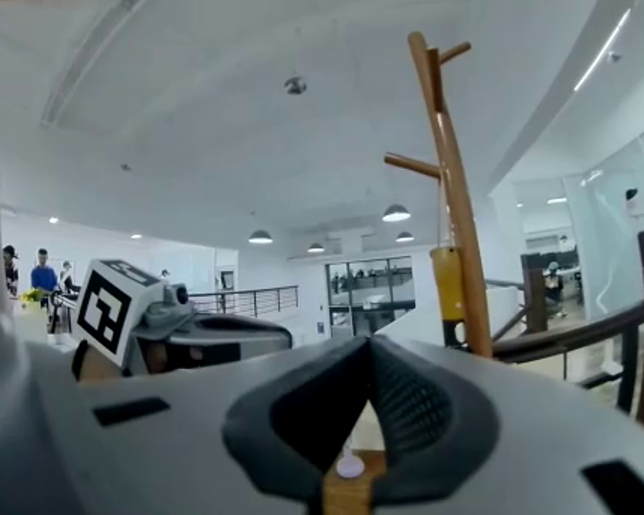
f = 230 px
Please determine how far apart the surface at (x=507, y=258) and the surface at (x=504, y=301) are.
A) 2.2 m B) 0.5 m C) 1.1 m
C) 1.1 m
Which one is less deep in the scene, the surface at (x=536, y=262) or the surface at (x=504, y=301)?
A) the surface at (x=536, y=262) B) the surface at (x=504, y=301)
A) the surface at (x=536, y=262)
What's the depth to the surface at (x=528, y=86)?
A) 0.8 m B) 1.2 m
A) 0.8 m
